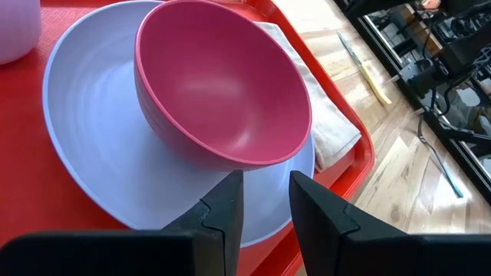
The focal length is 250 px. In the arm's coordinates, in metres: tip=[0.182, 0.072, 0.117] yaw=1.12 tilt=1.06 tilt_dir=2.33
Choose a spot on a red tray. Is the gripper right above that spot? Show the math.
Red tray: at (44, 203)
Spot straight below the gripper: (178, 238)
Error right in the image ≈ -0.091 m
Error up in the image ≈ 0.011 m
Image right, in the arm's axes = (cos(yaw), sin(yaw)) = (cos(1.12), sin(1.12)) = (0.436, 0.900)
Image up, in the arm's axes = (-sin(yaw), cos(yaw)) = (-0.900, 0.436)
Move = error right × image right + error up × image up = -0.091 × (0.436, 0.900) + 0.011 × (-0.900, 0.436) = (-0.050, -0.077) m
Goal = tip + move = (0.182, 0.072) + (-0.050, -0.077) = (0.132, -0.005) m
Distance to move = √((-0.050)² + (-0.077)²) = 0.092 m
Lined up (within 0.02 m)? 0.092 ≥ 0.02, so no
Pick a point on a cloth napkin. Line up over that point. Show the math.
Cloth napkin: at (336, 135)
Spot straight below the gripper: (178, 238)
Error right in the image ≈ 0.195 m
Error up in the image ≈ 0.159 m
Image right, in the arm's axes = (cos(yaw), sin(yaw)) = (cos(1.12), sin(1.12)) = (0.436, 0.900)
Image up, in the arm's axes = (-sin(yaw), cos(yaw)) = (-0.900, 0.436)
Move = error right × image right + error up × image up = 0.195 × (0.436, 0.900) + 0.159 × (-0.900, 0.436) = (-0.058, 0.245) m
Goal = tip + move = (0.182, 0.072) + (-0.058, 0.245) = (0.124, 0.317) m
Distance to move = √((-0.058)² + 0.245²) = 0.252 m
Lined up before the move (within 0.02 m)? 0.252 ≥ 0.02, so no
